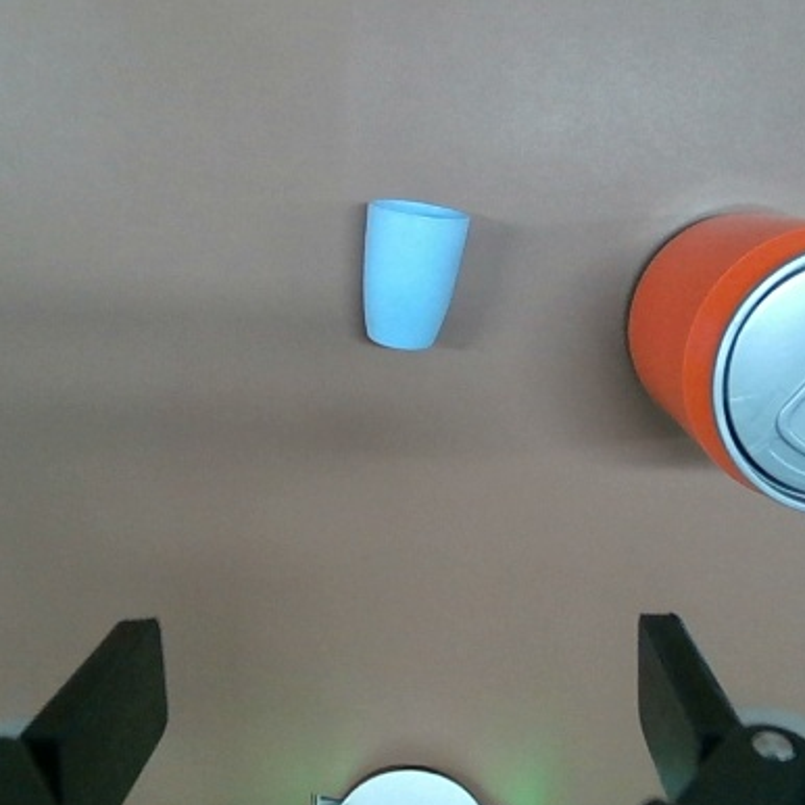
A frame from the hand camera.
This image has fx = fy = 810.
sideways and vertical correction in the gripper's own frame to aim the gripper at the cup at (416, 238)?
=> left: 0.5 in, then up: 3.1 in
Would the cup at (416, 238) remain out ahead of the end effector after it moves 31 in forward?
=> nope
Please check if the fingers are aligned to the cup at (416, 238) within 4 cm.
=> nope
